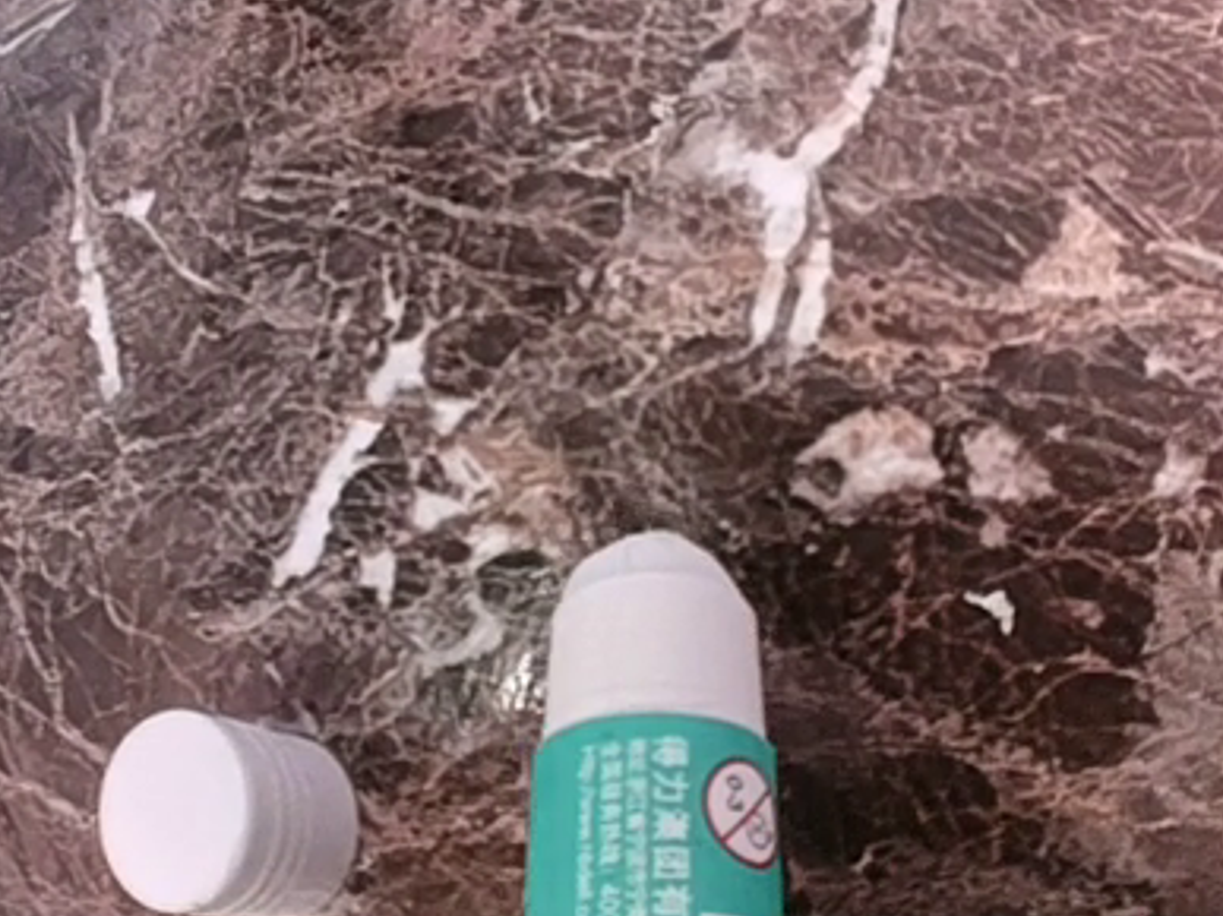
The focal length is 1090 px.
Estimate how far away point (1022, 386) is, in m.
0.119
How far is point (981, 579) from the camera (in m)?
0.113
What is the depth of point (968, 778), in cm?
10.5
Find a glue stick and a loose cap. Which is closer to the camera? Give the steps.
Glue stick: pixel (649, 867), depth ≈ 8.3 cm
Loose cap: pixel (229, 813), depth ≈ 10.5 cm
Comparison: 8.3 < 10.5
Closer: glue stick
